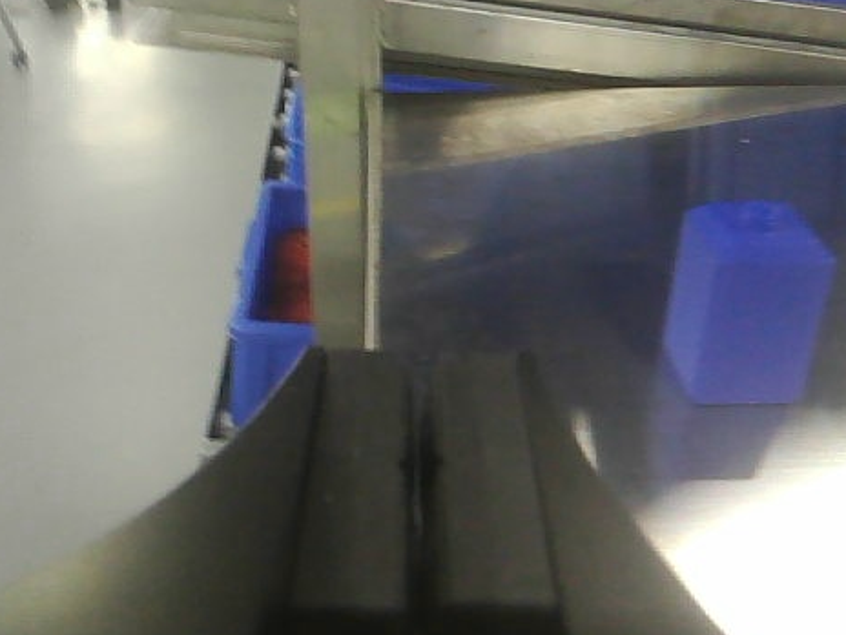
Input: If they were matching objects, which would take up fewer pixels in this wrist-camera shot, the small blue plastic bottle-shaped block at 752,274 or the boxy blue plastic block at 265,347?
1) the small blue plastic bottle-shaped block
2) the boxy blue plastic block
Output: 2)
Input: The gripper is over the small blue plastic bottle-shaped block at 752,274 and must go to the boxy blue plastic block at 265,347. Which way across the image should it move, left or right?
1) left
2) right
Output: 1)
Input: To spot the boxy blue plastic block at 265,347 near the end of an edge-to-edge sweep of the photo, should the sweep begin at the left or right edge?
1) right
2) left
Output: 1)
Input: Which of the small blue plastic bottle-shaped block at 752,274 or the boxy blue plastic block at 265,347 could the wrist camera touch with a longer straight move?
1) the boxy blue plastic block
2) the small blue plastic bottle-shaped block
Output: 1)
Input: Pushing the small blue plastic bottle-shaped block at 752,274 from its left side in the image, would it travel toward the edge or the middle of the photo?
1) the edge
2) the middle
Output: 1)
